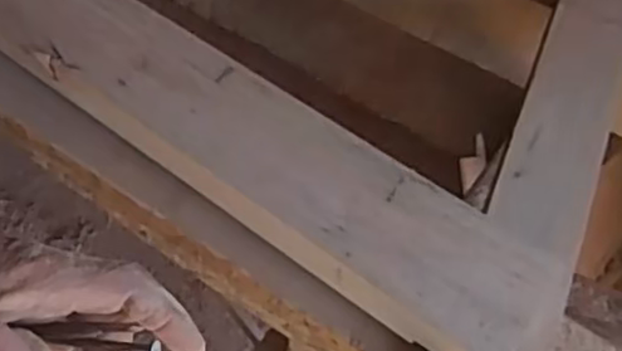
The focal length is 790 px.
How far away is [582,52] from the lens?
848 mm

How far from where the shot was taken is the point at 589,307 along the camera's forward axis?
0.813 m

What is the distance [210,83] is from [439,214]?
0.753ft

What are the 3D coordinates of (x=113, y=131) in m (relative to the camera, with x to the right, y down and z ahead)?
(-0.189, -0.042, 0.739)

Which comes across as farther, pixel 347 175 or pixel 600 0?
pixel 600 0

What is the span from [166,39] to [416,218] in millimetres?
281

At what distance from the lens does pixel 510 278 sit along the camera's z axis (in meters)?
0.664

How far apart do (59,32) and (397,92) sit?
0.901 meters

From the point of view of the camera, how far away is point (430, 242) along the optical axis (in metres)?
0.668

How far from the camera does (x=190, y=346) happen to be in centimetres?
35.4

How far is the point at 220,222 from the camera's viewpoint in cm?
71.6

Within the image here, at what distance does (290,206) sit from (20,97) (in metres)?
0.295

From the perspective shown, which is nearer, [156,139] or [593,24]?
[156,139]

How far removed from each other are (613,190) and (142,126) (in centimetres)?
73.4

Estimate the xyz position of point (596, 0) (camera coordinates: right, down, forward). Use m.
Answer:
(0.303, -0.191, 0.900)

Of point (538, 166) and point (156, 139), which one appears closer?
point (156, 139)

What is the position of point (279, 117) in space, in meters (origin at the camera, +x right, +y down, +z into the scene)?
(-0.029, -0.052, 0.713)

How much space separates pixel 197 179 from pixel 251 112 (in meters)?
0.077

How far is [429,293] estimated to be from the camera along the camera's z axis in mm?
645

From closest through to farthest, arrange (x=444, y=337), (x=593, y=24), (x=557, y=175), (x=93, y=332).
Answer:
(x=93, y=332), (x=444, y=337), (x=557, y=175), (x=593, y=24)

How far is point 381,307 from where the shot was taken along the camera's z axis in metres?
0.666

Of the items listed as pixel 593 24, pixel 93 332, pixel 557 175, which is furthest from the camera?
pixel 593 24

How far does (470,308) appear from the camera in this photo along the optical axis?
0.645 meters
